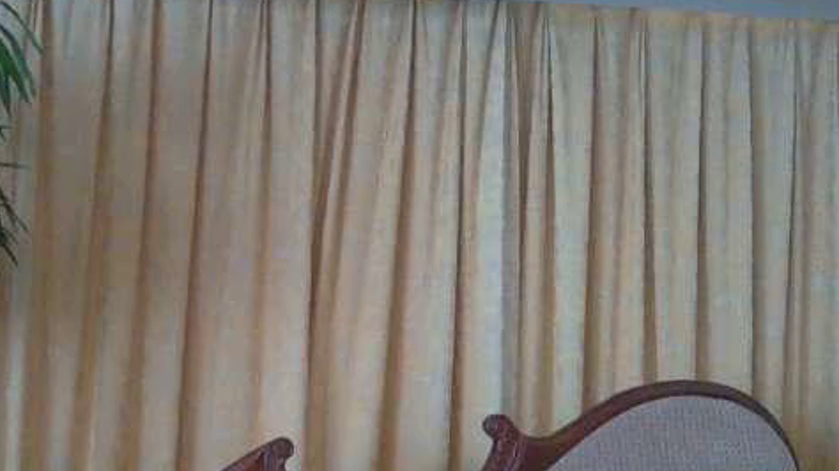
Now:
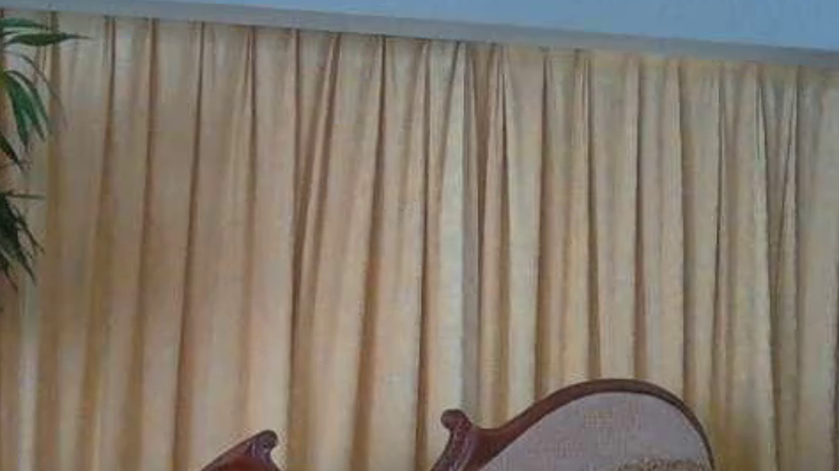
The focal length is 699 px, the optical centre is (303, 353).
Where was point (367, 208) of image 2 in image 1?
[395, 186]
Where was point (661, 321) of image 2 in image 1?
[726, 315]
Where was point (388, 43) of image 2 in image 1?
[420, 1]
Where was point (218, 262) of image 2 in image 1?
[228, 247]
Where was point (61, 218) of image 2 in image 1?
[52, 197]
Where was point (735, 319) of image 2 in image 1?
[810, 314]
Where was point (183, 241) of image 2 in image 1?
[188, 223]
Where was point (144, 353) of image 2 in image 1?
[144, 348]
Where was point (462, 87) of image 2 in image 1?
[503, 51]
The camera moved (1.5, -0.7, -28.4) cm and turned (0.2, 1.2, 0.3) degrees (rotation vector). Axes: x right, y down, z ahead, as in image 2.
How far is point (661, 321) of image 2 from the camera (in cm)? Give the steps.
Same point in image 1: (726, 315)
Lens distortion: small
With the camera's turn undone = (726, 315) rotated by (-0.2, -1.2, -0.3) degrees = (706, 316)
Disparity in x = 706 - 661 = 45 px
Pixels from centre = 706 - 303 = 403 px
Depth = (focal length × move right - pixels from centre × move ahead) / disparity = (699 × 1.5 - 403 × (-28.4)) / 45 = (1048.5 - (-11445.2)) / 45 = 12493.7 / 45 = 277.6 cm
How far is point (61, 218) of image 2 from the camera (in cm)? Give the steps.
Same point in image 1: (52, 197)
Lens distortion: small
With the camera's turn undone = (52, 197) rotated by (-0.2, -1.2, -0.3) degrees = (35, 200)
Disparity in x = 35 - 61 = -26 px
Pixels from centre = 35 - 303 = -268 px
Depth = (focal length × move right - pixels from centre × move ahead) / disparity = (699 × 1.5 - (-268) × (-28.4)) / (-26) = (1048.5 - 7611.2) / (-26) = -6562.7 / (-26) = 252.4 cm
